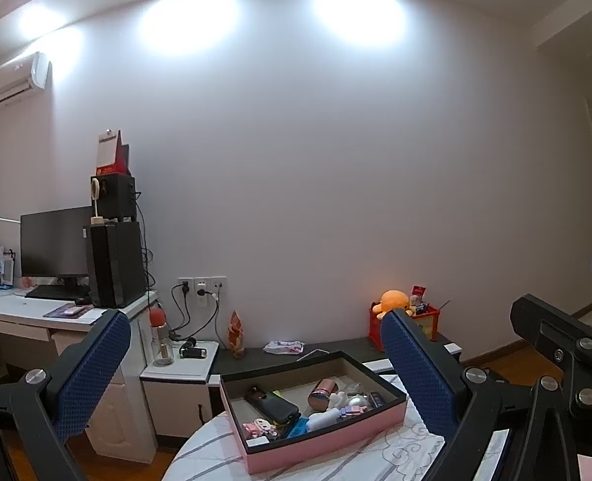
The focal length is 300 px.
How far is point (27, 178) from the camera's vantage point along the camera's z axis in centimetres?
126.3

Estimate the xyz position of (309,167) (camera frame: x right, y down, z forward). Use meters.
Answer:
(0.068, -0.347, 1.434)

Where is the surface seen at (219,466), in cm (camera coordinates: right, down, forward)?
(-9.7, 33.8, 34.9)

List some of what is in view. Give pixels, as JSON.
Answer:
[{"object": "pink box", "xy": [311, 410]}]

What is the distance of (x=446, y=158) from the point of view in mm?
1515

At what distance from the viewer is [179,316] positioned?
1412 mm

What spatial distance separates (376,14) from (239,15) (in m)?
0.823

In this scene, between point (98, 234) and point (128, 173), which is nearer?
point (98, 234)

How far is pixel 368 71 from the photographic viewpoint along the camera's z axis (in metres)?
1.434

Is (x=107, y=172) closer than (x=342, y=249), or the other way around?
(x=107, y=172)

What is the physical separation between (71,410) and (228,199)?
139.2 cm

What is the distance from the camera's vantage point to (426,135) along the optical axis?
1.493 m

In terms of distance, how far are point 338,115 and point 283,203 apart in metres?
0.531

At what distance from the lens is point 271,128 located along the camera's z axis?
1400 mm

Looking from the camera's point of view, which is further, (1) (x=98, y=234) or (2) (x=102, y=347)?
(1) (x=98, y=234)

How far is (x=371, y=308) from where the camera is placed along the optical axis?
1433 millimetres

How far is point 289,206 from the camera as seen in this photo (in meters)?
1.438

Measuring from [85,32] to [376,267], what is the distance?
88.49 inches
